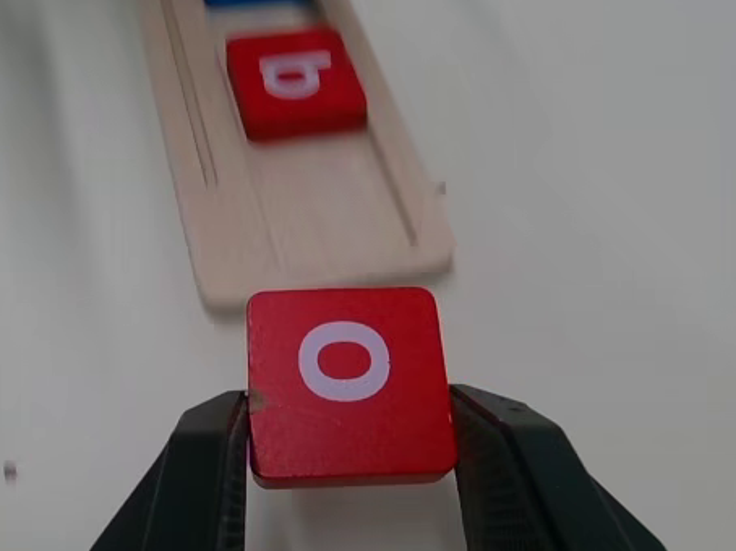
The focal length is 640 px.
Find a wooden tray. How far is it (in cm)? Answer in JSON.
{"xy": [326, 211], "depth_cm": 15.5}
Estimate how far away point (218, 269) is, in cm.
14.6
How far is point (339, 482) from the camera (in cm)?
9.6
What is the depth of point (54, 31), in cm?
17.5
